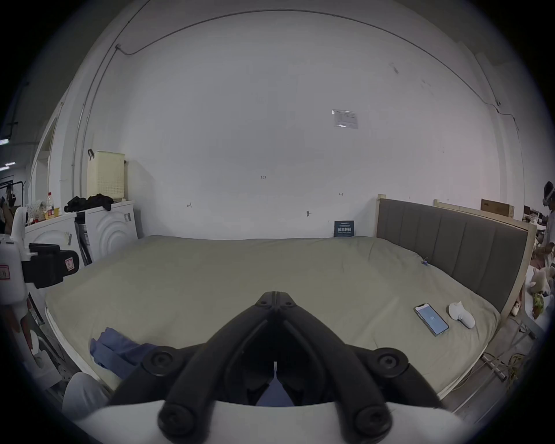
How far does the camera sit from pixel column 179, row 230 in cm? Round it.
130
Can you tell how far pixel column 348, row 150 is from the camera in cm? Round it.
116
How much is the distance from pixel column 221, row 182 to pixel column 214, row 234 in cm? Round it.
43
